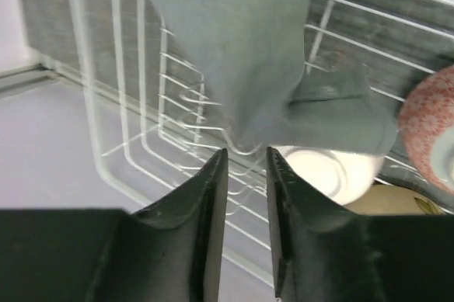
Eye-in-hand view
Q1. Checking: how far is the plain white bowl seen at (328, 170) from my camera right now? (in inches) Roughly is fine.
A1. Roughly 10 in from the viewpoint.

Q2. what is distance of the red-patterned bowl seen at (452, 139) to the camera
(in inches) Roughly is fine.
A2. Maybe 8 in.

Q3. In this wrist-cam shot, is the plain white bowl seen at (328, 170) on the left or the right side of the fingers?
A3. Right, I think.

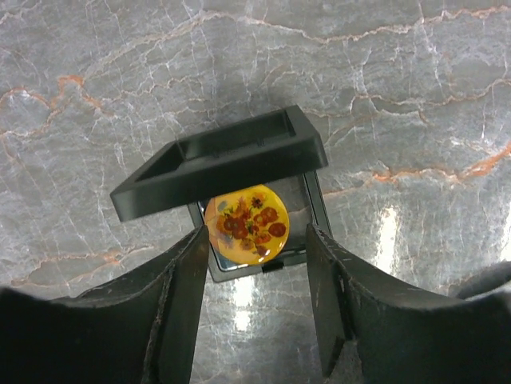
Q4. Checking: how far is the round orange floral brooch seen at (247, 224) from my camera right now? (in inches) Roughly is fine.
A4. Roughly 6 in from the viewpoint.

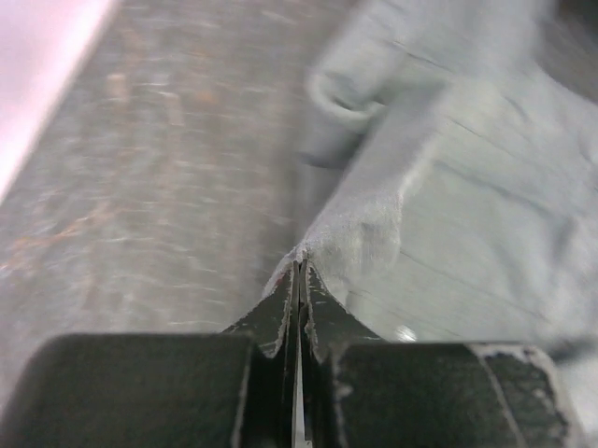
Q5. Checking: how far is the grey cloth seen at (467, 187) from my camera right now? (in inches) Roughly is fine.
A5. Roughly 11 in from the viewpoint.

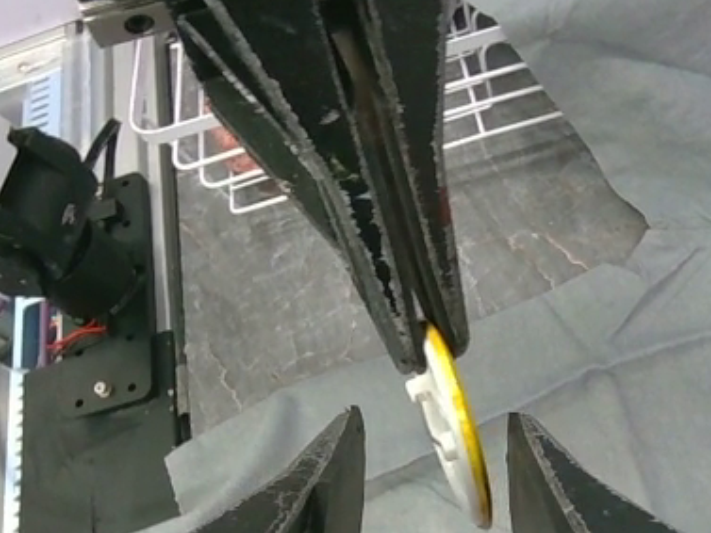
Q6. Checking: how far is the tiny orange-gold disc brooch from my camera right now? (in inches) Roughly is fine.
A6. Roughly 5 in from the viewpoint.

